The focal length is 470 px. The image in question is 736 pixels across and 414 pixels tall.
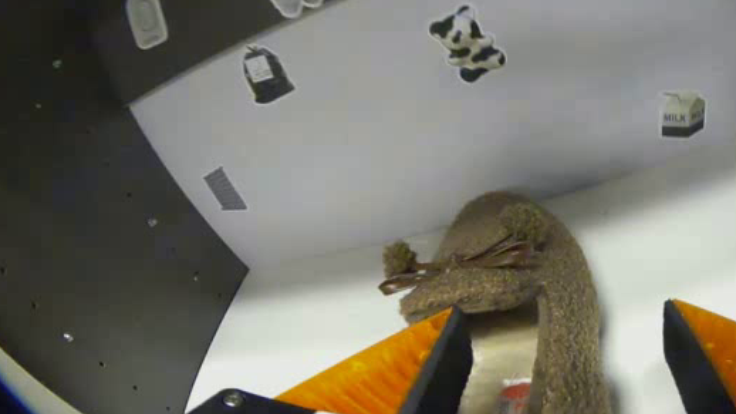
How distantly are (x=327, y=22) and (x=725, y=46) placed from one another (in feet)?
0.906

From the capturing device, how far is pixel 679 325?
0.367 ft

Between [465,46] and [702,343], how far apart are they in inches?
9.30

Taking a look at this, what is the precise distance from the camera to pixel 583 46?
24.4 cm

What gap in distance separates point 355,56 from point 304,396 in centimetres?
24.1

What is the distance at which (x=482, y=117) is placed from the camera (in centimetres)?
29.4

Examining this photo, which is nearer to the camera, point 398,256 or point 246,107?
point 398,256

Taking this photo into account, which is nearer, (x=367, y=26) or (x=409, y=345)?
(x=409, y=345)

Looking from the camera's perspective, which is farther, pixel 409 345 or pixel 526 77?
pixel 526 77

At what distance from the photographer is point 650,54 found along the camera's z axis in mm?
235

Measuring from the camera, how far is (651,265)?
234 mm

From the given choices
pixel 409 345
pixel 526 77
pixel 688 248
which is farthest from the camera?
pixel 526 77

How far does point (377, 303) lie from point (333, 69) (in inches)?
7.48

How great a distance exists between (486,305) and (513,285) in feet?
0.050

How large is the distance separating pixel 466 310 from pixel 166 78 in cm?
30.0

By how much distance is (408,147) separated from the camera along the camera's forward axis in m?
0.322

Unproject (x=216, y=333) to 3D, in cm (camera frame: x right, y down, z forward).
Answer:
(-15.2, 13.7, 39.8)

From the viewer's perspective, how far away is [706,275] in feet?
0.667

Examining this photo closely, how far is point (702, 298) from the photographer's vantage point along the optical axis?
19.6 cm

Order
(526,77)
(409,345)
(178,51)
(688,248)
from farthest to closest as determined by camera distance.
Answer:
(178,51) → (526,77) → (688,248) → (409,345)

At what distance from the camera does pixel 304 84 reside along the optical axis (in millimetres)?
309

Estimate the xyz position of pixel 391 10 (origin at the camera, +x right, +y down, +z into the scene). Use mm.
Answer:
(8, -136, 261)

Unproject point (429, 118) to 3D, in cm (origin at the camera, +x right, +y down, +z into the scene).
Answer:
(4.2, -6.8, 30.4)
